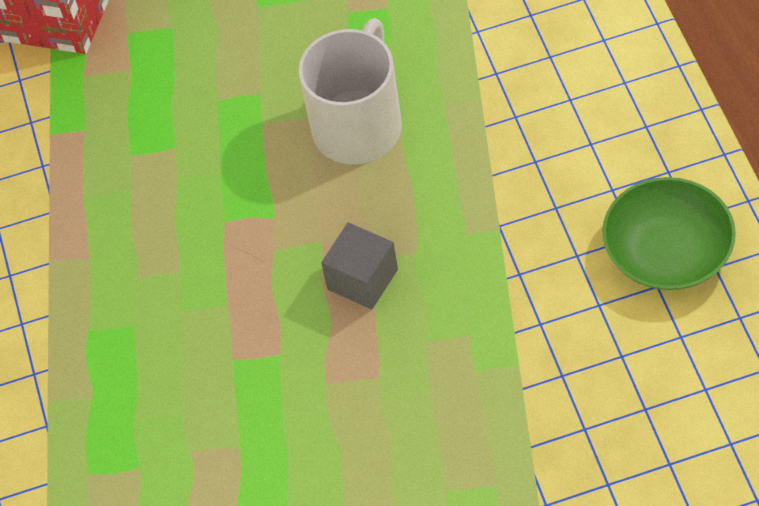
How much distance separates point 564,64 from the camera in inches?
68.87

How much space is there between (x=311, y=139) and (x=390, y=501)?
0.37 m

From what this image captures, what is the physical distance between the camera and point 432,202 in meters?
1.68

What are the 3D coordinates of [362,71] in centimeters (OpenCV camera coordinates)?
(-1.5, -16.3, 172.5)

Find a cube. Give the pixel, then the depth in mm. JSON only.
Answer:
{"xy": [360, 266], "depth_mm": 1602}

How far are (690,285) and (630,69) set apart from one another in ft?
0.82

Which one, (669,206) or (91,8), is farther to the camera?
(91,8)

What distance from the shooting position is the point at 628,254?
5.346ft

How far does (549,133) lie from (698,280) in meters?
0.21

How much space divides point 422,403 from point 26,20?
0.54m

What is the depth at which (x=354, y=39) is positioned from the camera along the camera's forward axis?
1.69 m

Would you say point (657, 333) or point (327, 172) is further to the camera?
point (327, 172)

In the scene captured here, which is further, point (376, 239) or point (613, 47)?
point (613, 47)

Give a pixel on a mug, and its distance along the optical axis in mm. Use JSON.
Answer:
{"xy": [349, 79], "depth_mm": 1736}

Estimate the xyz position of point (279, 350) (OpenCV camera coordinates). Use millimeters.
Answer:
(-84, 82, 1618)

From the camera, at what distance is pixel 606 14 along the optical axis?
1.77m

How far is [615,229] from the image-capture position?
163.4 centimetres

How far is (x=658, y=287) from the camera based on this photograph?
5.200 feet

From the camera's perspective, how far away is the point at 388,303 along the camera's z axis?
64.29 inches
